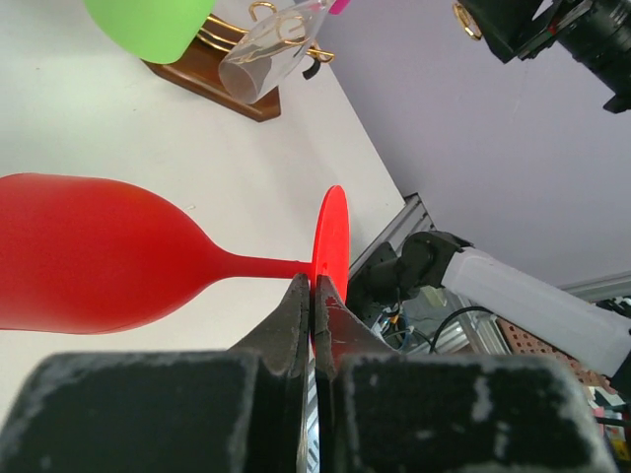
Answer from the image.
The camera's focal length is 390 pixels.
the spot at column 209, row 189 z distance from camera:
428 millimetres
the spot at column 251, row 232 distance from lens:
454 millimetres
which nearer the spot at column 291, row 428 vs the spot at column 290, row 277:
The spot at column 291, row 428
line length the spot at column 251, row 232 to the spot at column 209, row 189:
69 millimetres
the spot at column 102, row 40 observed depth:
390 millimetres
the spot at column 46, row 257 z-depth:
154 millimetres
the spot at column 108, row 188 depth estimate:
175 millimetres
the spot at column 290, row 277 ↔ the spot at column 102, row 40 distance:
389 millimetres
